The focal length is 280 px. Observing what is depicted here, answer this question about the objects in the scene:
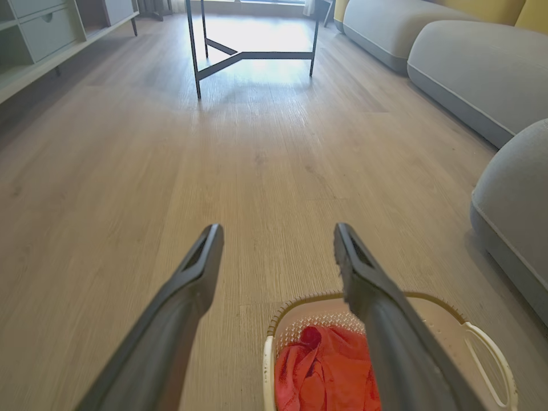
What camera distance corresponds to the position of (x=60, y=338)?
20.66 inches

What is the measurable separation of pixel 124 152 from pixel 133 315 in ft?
2.03

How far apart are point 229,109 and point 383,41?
3.985 ft

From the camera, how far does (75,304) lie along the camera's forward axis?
0.57m

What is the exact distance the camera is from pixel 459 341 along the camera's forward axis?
39.4 centimetres

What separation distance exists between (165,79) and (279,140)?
83.5cm

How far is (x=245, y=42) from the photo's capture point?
6.704ft

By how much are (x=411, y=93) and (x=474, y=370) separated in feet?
4.87

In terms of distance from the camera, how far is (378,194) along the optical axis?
33.40 inches

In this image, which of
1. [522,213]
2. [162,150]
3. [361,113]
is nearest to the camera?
[522,213]

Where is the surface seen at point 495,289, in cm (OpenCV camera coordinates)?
(50.5, 19.3, 61.0)

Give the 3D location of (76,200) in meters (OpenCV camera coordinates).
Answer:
(-0.553, -0.014, 0.792)

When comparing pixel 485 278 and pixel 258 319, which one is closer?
pixel 258 319

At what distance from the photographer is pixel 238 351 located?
0.51 m

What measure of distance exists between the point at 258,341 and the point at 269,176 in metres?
0.51

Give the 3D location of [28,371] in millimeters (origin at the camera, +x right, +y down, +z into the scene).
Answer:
(-425, 288, 483)

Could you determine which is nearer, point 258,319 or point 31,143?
point 258,319

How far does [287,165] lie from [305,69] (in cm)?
105.2

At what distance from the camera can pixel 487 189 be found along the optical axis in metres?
0.60

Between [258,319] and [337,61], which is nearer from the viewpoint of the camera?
[258,319]

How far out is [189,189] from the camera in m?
0.84

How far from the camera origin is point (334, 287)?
61.2cm

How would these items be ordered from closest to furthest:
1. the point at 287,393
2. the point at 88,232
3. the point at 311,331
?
1. the point at 287,393
2. the point at 311,331
3. the point at 88,232
